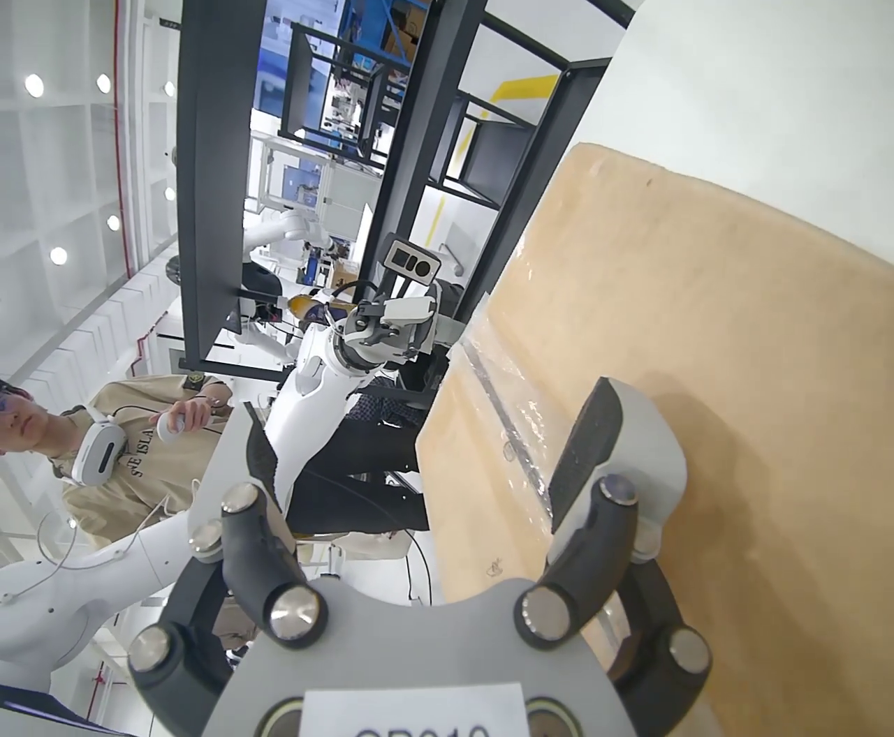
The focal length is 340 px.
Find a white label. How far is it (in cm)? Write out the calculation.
Pixel: (464, 710)
Opposite edges: (302, 710), (525, 710)
Size in pixels = 525 - 302 = 223 px
Physical size ≈ 3.3 cm
Distance = focal length * physical size / size in pixels = 340 * 3.3 / 223 = 5.0 cm
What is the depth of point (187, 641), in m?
0.061
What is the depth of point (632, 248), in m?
0.124
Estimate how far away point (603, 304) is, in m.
0.134
